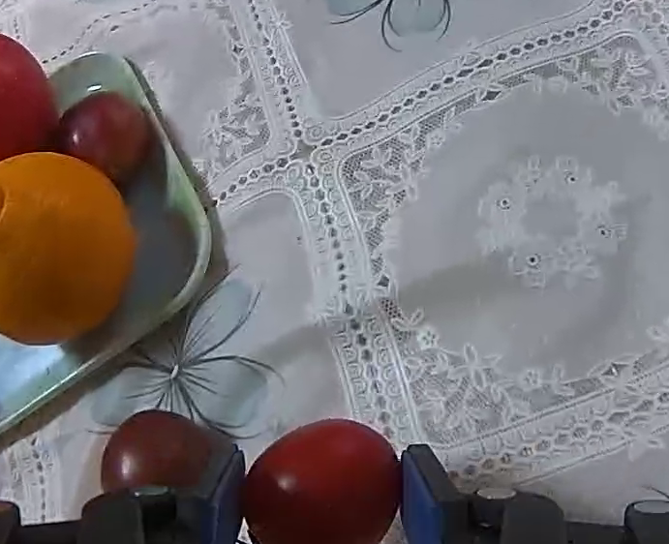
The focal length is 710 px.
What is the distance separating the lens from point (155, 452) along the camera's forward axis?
0.20 metres

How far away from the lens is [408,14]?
0.26 meters

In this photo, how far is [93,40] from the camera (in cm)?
32.6

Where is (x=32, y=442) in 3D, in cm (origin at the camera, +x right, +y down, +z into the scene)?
(-11.4, 6.4, 25.1)

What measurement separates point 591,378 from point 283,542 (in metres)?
0.10

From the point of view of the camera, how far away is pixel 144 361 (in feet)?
0.81

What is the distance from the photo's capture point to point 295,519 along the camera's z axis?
12.9 centimetres

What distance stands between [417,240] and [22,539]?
163mm

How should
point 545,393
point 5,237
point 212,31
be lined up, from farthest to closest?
1. point 212,31
2. point 5,237
3. point 545,393

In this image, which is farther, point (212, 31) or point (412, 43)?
point (212, 31)

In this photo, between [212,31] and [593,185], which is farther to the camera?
[212,31]

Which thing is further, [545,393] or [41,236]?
[41,236]

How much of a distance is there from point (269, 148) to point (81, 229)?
74 millimetres

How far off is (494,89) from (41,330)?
0.17m

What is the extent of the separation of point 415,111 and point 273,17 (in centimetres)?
8.1

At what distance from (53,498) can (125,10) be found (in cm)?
23.0

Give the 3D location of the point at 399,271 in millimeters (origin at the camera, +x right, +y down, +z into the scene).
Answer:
(20, 0, 222)

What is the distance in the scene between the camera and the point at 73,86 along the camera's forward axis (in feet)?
1.01

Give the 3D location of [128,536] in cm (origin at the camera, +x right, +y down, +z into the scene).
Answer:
(-2.5, 3.2, 8.0)

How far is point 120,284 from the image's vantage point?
244 mm

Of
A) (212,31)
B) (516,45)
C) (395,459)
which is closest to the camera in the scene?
(395,459)

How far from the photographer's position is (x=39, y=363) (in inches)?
10.40

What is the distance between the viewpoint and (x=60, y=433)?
9.75 inches
